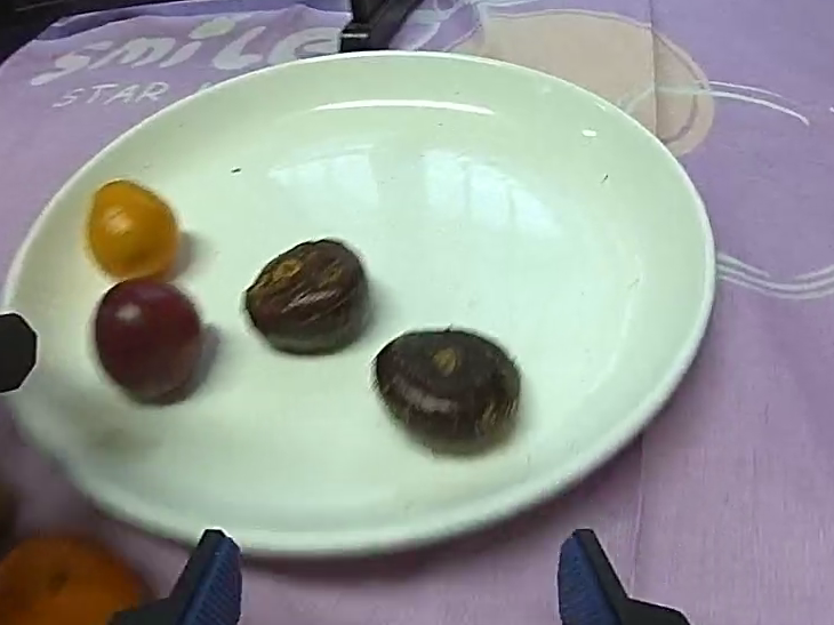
Between the dark brown fruit at column 305, row 302 and the plate at column 502, row 203, which is further from where the shot was taken? Answer: plate
Check whether the width of the dark brown fruit at column 305, row 302 is under 10 cm. Answer: Yes.
